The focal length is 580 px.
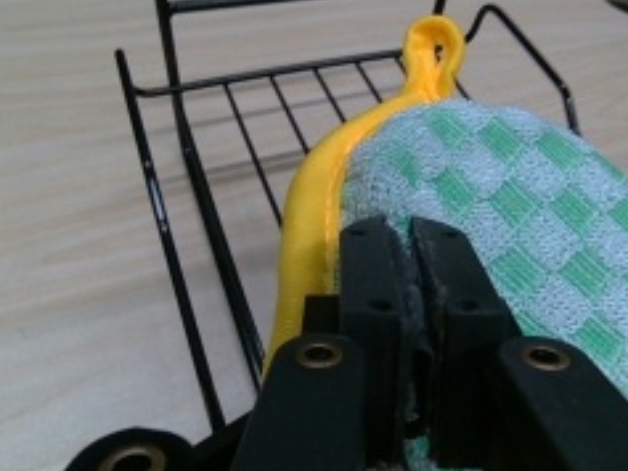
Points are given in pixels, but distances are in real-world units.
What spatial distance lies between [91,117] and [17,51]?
0.059 m

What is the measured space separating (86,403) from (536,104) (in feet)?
0.763

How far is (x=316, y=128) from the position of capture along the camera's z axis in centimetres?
25.5

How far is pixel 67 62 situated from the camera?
272 mm

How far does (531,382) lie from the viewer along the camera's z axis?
0.215 ft

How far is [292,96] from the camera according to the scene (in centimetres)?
26.6

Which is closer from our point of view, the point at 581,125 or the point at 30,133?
the point at 30,133

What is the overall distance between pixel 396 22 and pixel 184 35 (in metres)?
0.111

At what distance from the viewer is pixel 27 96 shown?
0.256 m

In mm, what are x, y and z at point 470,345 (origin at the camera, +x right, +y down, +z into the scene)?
(22, 15, 78)

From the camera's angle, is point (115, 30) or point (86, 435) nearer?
point (86, 435)

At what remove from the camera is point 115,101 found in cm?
25.8

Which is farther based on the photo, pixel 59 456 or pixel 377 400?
pixel 59 456

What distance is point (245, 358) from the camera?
189 mm

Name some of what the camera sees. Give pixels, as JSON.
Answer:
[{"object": "green-checked pot holder", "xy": [528, 239]}, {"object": "wire rack", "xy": [200, 189]}]

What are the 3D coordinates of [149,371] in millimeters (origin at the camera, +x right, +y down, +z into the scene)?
(-51, 43, 185)

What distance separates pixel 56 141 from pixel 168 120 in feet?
0.148

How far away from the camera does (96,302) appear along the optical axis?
0.198 m
